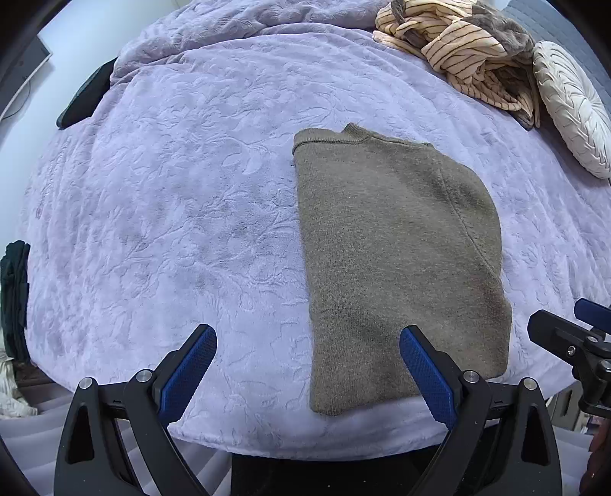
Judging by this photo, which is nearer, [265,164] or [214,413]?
[214,413]

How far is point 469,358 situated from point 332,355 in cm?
13.6

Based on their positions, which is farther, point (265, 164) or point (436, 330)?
point (265, 164)

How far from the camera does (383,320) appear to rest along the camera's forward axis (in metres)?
0.166

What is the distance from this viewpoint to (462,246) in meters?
0.193

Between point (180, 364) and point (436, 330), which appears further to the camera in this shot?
point (436, 330)

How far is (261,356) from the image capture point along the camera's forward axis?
214mm

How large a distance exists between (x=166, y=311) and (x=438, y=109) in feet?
1.661

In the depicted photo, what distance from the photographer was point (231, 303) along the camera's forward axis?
0.230 metres

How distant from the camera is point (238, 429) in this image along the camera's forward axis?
0.630 feet

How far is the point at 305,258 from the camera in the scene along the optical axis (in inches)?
7.89

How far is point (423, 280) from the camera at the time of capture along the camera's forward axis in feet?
0.613

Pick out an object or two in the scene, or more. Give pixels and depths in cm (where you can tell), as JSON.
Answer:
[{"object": "olive-brown knit sweater", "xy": [393, 259], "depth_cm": 18.8}, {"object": "round white cushion", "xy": [572, 115]}, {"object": "lilac bedspread", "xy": [183, 213], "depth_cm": 26.0}]

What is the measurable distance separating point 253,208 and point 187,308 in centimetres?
13.3

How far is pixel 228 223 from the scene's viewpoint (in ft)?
0.832

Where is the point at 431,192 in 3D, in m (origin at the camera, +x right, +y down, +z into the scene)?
(0.132, -0.072, 0.220)

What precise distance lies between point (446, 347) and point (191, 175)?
0.351 metres

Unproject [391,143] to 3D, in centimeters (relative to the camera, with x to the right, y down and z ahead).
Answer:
(9.8, -13.6, 23.9)
